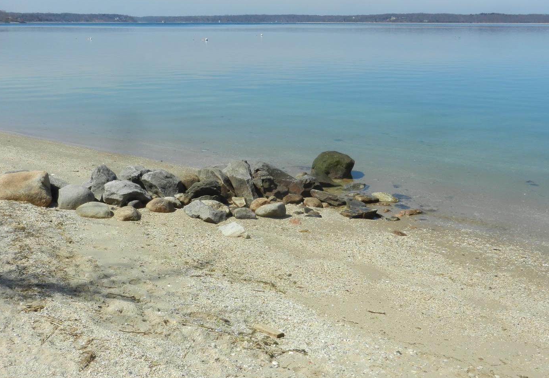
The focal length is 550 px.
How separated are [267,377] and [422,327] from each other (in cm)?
174

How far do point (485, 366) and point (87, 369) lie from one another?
2870 millimetres

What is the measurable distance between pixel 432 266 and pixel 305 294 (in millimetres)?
1861

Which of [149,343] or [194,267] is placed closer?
[149,343]

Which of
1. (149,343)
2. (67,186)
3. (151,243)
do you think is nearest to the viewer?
(149,343)

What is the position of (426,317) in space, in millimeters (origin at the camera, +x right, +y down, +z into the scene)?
(1373, 1159, 4975)

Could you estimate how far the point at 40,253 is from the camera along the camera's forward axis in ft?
17.1

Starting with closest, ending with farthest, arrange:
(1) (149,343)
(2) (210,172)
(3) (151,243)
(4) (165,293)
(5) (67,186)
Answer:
(1) (149,343)
(4) (165,293)
(3) (151,243)
(5) (67,186)
(2) (210,172)

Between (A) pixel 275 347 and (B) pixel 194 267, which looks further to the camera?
(B) pixel 194 267

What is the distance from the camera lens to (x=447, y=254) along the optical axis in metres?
6.78

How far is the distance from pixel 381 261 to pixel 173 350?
3212mm

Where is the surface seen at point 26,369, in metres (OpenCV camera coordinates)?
(-1.51, 1.10, 3.39)

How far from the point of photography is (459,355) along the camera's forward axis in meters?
4.34

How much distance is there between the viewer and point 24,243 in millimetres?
5401

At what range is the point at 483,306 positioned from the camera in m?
5.33

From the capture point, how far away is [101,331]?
12.8ft

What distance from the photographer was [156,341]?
3.93 meters

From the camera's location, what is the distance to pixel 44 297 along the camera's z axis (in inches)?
169

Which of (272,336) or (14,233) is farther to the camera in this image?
(14,233)

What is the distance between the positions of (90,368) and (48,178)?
4.35 meters

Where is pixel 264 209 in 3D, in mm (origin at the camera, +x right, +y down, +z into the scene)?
(-134, 295, 7818)

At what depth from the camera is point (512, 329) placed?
487 cm

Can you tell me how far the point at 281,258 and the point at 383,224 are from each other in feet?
7.37
